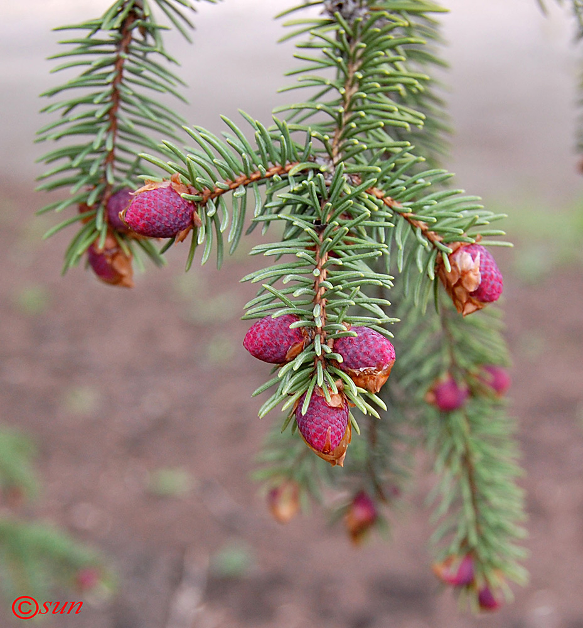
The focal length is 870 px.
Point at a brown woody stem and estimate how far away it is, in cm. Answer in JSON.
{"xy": [320, 295], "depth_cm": 21.5}
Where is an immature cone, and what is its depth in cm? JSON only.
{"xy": [161, 210], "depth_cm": 21.7}
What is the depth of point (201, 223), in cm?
22.7
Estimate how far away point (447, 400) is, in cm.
31.9
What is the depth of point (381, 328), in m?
0.212
